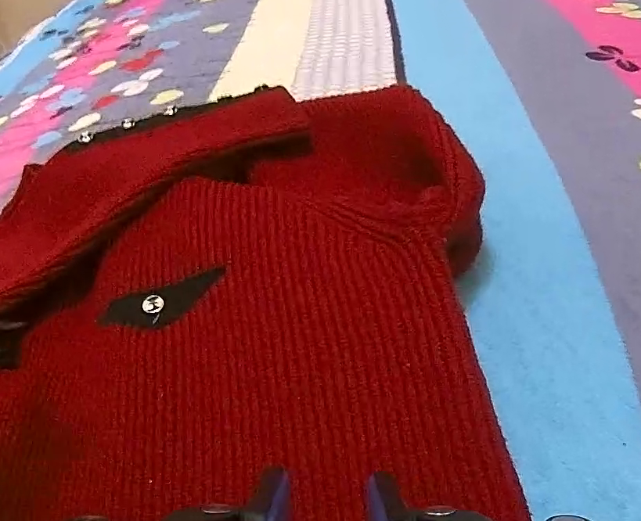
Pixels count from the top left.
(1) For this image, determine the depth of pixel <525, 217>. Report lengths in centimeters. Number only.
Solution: 36.2
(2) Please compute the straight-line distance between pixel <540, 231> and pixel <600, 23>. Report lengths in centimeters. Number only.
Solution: 46.2
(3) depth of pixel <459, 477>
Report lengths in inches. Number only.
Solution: 8.3
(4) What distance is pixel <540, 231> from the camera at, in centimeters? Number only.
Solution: 34.9
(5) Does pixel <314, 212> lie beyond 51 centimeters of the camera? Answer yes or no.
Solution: No
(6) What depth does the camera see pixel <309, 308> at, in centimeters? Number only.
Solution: 28.2
